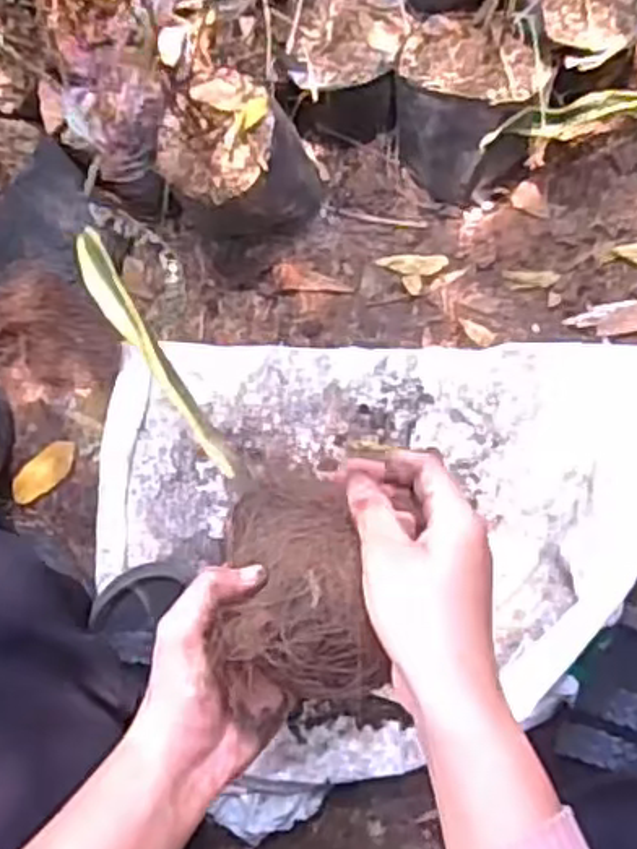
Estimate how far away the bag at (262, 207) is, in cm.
81.0
